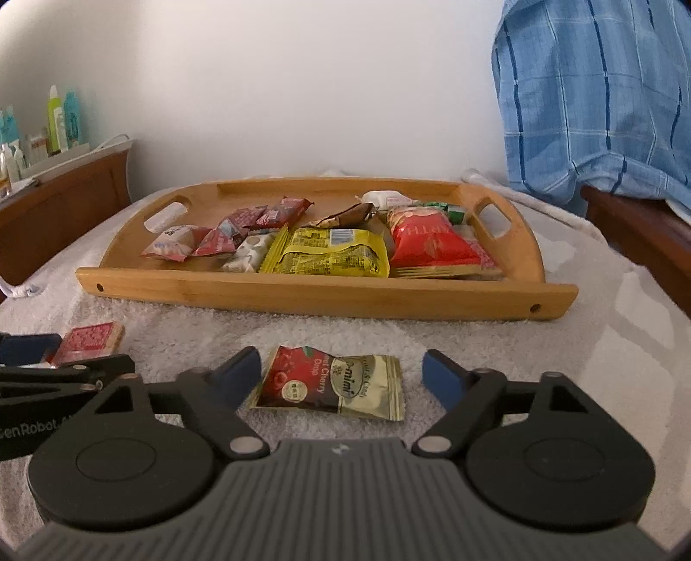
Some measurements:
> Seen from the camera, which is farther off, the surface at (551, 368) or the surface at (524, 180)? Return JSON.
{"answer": "surface at (524, 180)"}
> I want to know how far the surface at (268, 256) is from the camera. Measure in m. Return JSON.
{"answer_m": 0.220}
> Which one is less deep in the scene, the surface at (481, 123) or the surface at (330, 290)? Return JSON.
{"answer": "surface at (330, 290)"}
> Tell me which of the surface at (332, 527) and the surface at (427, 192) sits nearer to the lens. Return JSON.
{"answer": "surface at (332, 527)"}
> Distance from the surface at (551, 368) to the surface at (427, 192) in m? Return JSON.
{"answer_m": 0.283}
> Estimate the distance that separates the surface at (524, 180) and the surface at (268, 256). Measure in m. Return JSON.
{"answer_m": 0.556}
